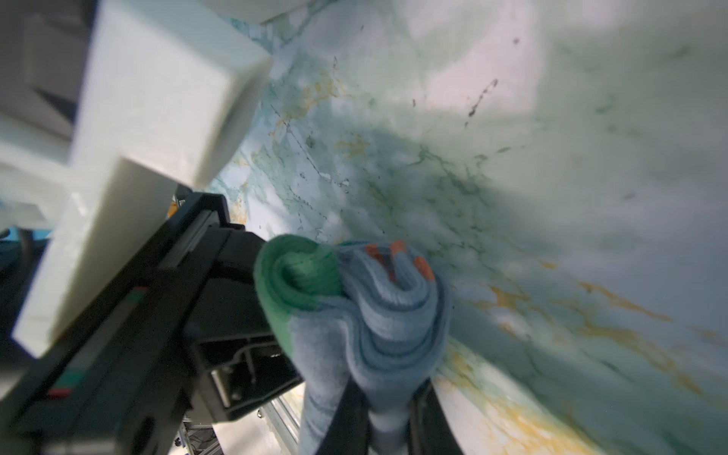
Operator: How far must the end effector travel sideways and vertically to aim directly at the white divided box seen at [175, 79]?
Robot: 3.6 centimeters to the left and 8.8 centimeters up, roughly.
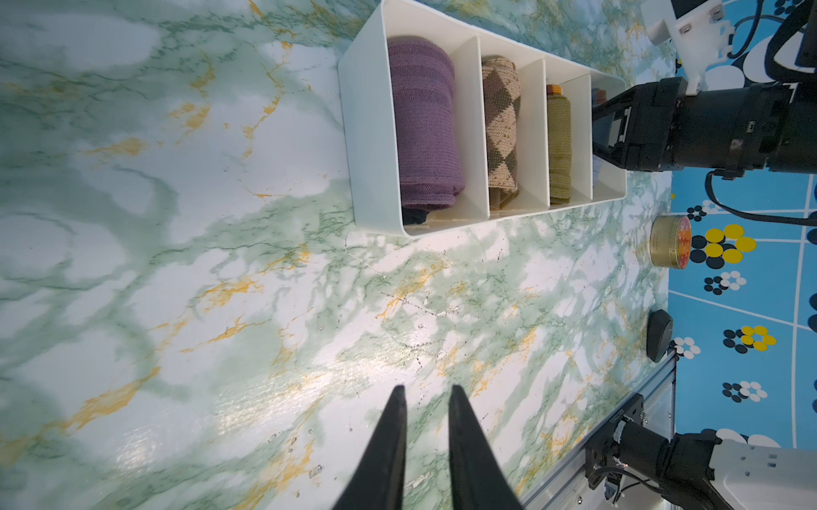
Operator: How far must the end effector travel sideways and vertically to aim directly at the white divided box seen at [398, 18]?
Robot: 1.3 centimeters to the left and 11.8 centimeters up, roughly.
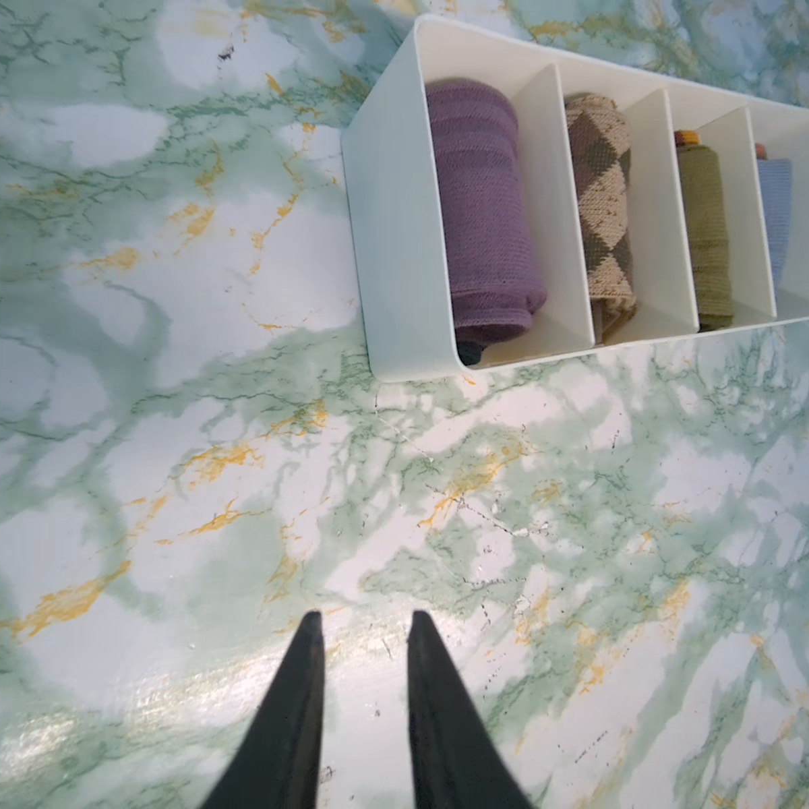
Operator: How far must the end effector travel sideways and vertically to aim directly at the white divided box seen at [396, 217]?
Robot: 1.7 centimeters to the right and 5.9 centimeters up, roughly.
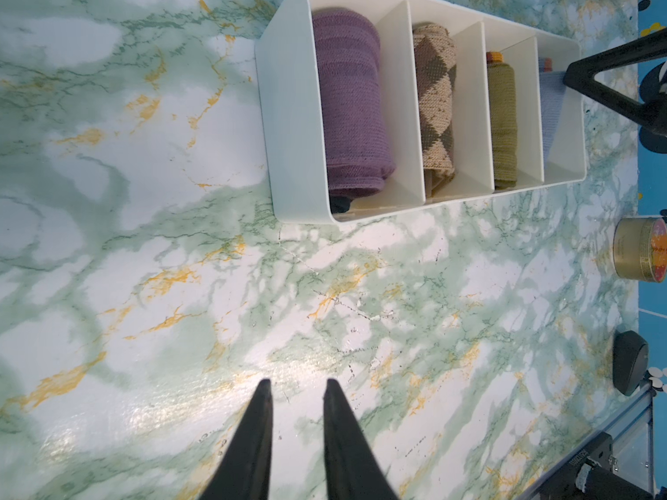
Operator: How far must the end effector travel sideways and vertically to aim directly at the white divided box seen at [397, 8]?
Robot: 6.5 centimeters to the right and 11.7 centimeters up, roughly.
